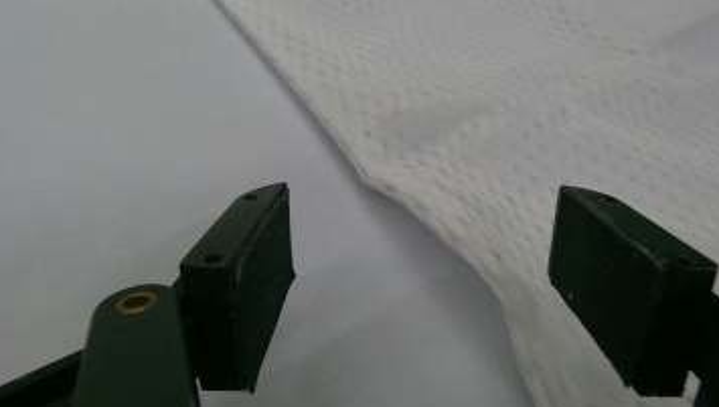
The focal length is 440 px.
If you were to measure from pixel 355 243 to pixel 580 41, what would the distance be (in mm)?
149

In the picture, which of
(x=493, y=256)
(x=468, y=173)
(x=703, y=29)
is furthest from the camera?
(x=703, y=29)

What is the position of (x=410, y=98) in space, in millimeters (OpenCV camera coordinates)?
(19, -40, 166)

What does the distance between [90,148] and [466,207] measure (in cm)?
12.1

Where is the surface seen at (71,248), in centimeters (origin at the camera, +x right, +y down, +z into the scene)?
(-7.9, 1.2, 12.4)

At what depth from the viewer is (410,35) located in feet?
0.62

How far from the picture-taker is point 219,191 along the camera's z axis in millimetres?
137

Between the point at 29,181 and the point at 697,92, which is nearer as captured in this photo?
the point at 29,181

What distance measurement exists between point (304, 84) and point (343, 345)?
99mm

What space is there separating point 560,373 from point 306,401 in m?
0.06

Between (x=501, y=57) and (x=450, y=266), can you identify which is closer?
(x=450, y=266)

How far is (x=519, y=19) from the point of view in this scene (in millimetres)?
203

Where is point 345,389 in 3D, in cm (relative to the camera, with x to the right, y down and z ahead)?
(-0.3, 4.5, 10.6)

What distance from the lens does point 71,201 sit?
0.13 m

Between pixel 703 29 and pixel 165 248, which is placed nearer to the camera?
pixel 165 248

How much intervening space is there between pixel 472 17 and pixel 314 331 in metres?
0.16

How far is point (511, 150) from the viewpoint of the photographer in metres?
0.15

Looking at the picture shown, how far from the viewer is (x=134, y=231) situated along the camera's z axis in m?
0.13

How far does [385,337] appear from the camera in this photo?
0.11 m

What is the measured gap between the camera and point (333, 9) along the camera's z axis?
197 mm

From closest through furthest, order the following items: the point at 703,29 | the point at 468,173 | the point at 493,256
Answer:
the point at 493,256
the point at 468,173
the point at 703,29

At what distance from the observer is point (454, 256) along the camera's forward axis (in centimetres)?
12.9
